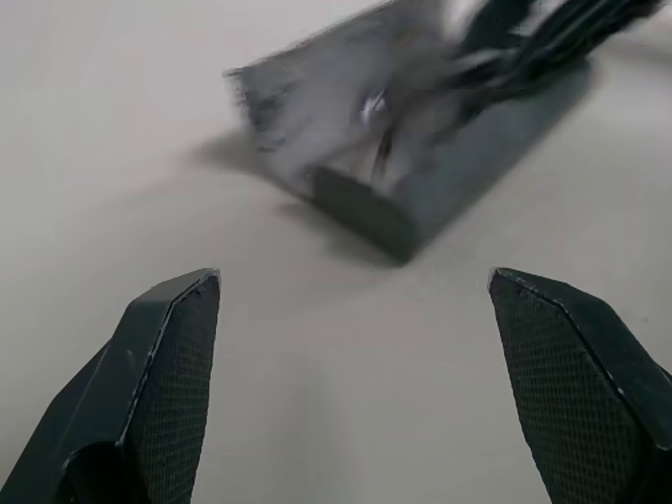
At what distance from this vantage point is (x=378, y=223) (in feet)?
0.69

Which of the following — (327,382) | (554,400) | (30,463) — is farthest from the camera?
(327,382)

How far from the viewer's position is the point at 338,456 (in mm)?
138

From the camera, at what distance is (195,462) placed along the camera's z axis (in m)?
0.08

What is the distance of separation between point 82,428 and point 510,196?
21.0 cm

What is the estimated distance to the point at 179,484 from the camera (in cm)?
7.3

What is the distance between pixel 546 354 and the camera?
3.29 inches

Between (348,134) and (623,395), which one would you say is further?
(348,134)

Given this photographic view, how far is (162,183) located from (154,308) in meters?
0.18

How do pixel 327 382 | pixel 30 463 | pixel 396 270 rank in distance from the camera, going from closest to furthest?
pixel 30 463 < pixel 327 382 < pixel 396 270

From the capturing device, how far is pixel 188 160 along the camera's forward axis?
252 mm

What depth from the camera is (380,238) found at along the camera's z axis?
0.703 feet

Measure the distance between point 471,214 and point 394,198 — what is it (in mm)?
48

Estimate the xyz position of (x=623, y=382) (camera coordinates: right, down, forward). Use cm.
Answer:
(3.5, 1.6, 6.6)

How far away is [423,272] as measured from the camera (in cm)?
20.7

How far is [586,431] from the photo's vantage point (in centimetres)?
7.1

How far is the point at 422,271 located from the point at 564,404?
13.2cm

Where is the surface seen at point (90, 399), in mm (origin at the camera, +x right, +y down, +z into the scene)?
(-30, 18, 62)

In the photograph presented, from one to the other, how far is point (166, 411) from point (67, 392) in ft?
0.04

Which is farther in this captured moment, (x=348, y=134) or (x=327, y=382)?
(x=348, y=134)

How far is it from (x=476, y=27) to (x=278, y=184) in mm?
121

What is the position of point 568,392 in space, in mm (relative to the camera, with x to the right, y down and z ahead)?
(32, 20, 76)
